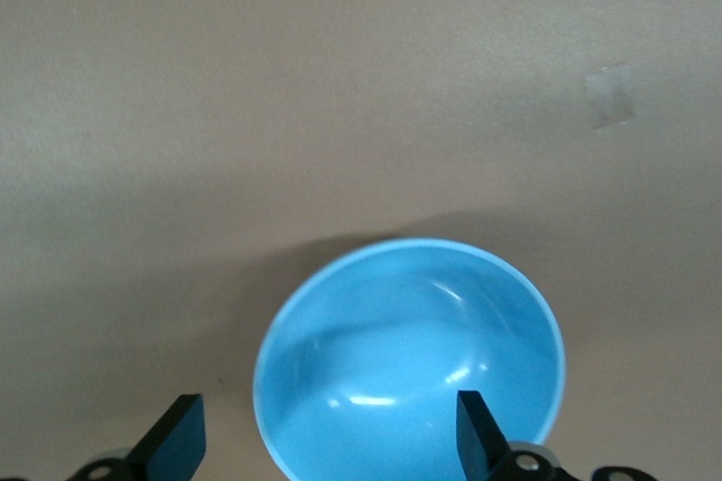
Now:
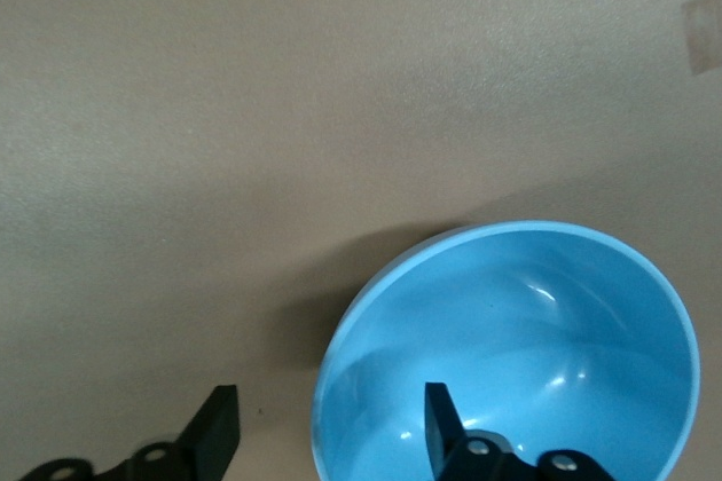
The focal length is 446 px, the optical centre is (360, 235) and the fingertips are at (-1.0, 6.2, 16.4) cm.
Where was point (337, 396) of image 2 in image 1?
[280, 368]
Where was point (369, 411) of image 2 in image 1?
[309, 383]
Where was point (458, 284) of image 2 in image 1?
[387, 283]
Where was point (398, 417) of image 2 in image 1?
[331, 389]
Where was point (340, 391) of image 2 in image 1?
[283, 364]
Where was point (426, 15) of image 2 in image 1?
[377, 67]
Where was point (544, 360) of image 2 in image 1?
[454, 351]
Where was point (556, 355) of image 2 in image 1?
[463, 348]
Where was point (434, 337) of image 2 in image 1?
[366, 326]
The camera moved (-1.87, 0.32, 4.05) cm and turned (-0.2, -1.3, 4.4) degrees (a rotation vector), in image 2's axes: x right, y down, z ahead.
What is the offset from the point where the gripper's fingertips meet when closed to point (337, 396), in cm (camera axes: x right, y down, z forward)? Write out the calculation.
Match in image 1: (280, 368)
Lens distortion: small
Without the rotation = (280, 368) rotated by (0.2, 1.3, -4.4) degrees = (301, 371)
Parallax in x = 301 - 337 = -36 px
Pixels from centre = 301 - 360 = -59 px
Depth = (focal length * move right - pixels from centre * move ahead) / parallax = (446 * (-1.87) - (-59) * 4.05) / (-36) = (-834.02 - (-238.95)) / (-36) = -595.07 / (-36) = 16.5 cm
Right of the camera = (x - centre x) * depth / focal length = (337 - 360) * 16.5 / 446 = -0.9 cm
Down from the camera = (y - centre y) * depth / focal length = (396 - 235) * 16.5 / 446 = 6.0 cm
Offset = (right, down, depth) - fingertips = (-0.9, 6.0, 16.5) - (-1.0, 6.2, 16.4) = (0.1, -0.2, 0.1) cm
If I closed now, would that point be between the fingertips? yes
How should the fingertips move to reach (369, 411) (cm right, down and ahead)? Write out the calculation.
Match in image 1: (309, 383)
Lens distortion: small
Without the rotation = (309, 383) rotated by (0.2, 1.3, -4.4) degrees = (331, 384)
Parallax in x = 331 - 369 = -38 px
Pixels from centre = 331 - 360 = -29 px
Depth = (focal length * move right - pixels from centre * move ahead) / parallax = (446 * (-1.87) - (-29) * 4.05) / (-38) = (-834.02 - (-117.45)) / (-38) = -716.57 / (-38) = 18.9 cm
Right of the camera = (x - centre x) * depth / focal length = (369 - 360) * 18.9 / 446 = 0.4 cm
Down from the camera = (y - centre y) * depth / focal length = (411 - 235) * 18.9 / 446 = 7.5 cm
Offset = (right, down, depth) - fingertips = (0.4, 7.5, 18.9) - (-1.0, 6.2, 16.4) = (1.4, 1.3, 2.5) cm
If I closed now, would that point be between the fingertips? no
